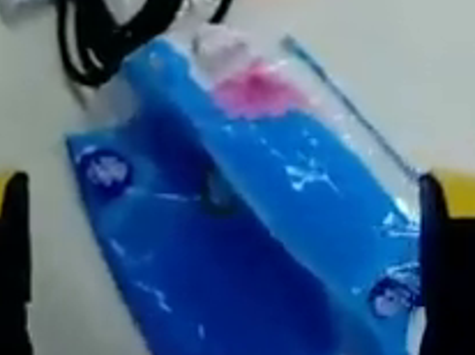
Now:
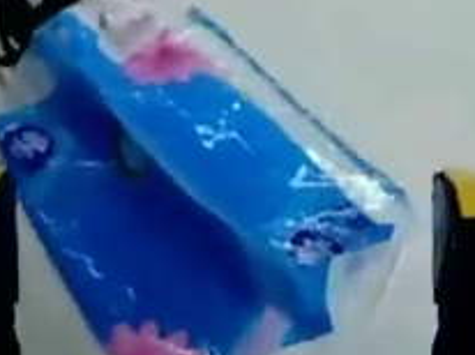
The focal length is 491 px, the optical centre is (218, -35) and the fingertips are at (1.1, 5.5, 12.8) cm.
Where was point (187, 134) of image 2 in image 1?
[277, 174]
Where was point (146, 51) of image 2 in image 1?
[237, 80]
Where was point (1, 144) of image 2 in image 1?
[76, 166]
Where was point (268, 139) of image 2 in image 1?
[358, 184]
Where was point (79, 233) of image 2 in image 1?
[153, 268]
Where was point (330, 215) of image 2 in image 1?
[413, 266]
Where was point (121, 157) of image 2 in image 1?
[206, 193]
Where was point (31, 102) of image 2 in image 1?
[111, 125]
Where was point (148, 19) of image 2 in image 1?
[241, 47]
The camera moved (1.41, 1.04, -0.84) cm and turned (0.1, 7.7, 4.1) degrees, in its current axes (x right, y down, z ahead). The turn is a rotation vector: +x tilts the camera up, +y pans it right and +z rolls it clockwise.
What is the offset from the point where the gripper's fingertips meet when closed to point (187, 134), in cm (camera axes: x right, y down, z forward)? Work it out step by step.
Same point in image 1: (277, 174)
Lens distortion: too large to triangulate
Estimated depth ~ 15.3 cm
Right of the camera ~ -1.0 cm
Down from the camera ~ 5.5 cm
From the fingertips = (right, down, depth) - fingertips = (-1.0, 5.5, 15.3) - (1.1, 5.5, 12.8) = (-2.1, 0.0, 2.5) cm
Would the fingertips close on that exact spot? no
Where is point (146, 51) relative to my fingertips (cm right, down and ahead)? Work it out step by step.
Same point in image 1: (237, 80)
Lens distortion: small
Without the rotation = (237, 80) rotated by (-0.1, -7.7, -4.1) degrees = (179, 82)
Shift in x = 179 - 146 = 33 px
Pixels from centre = 179 - 218 = -39 px
Depth = (focal length * move right - pixels from centre * move ahead) / shift = (491 * 1.41 - (-39) * (-0.84)) / 33 = (692.31 - 32.76) / 33 = 659.55 / 33 = 20.0 cm
Right of the camera = (x - centre x) * depth / focal length = (146 - 218) * 20.0 / 491 = -2.9 cm
Down from the camera = (y - centre y) * depth / focal length = (51 - (-35)) * 20.0 / 491 = 3.5 cm
From the fingertips = (right, down, depth) - fingertips = (-2.9, 3.5, 20.0) - (1.1, 5.5, 12.8) = (-4.0, -2.0, 7.2) cm
Would the fingertips close on that exact spot? no
